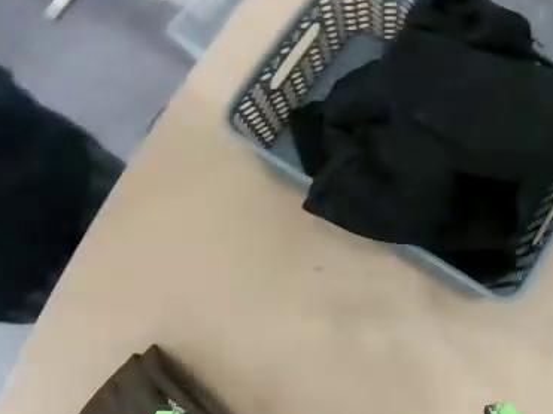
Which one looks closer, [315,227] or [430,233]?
[430,233]

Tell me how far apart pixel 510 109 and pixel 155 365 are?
1.324ft

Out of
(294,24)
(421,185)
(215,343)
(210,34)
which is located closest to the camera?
(421,185)

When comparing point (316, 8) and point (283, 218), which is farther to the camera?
point (283, 218)

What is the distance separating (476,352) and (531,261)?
0.14 metres

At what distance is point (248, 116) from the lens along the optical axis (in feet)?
1.68

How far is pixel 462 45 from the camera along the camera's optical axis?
0.40 metres

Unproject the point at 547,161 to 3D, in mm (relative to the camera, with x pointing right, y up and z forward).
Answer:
(202, 37, 368)

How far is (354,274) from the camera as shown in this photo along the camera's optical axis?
54.9 centimetres

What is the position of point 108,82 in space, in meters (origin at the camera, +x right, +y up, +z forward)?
(-0.570, 0.422, 1.733)

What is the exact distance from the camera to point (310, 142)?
55.0 cm

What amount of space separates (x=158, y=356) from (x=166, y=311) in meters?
0.06

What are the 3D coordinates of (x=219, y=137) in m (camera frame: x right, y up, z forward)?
(-0.065, 0.080, 0.614)

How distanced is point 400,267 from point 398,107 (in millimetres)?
215

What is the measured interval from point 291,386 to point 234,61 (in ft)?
1.24

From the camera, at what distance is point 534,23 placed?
1.52 meters

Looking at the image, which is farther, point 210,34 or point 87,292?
point 210,34

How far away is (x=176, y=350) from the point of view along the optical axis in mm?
564

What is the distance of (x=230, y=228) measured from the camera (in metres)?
0.58

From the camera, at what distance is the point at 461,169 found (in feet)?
1.19

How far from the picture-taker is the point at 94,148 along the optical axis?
811 millimetres

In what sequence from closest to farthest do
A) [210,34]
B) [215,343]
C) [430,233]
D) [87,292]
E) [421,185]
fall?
[421,185], [430,233], [215,343], [87,292], [210,34]

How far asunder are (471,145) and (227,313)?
320mm
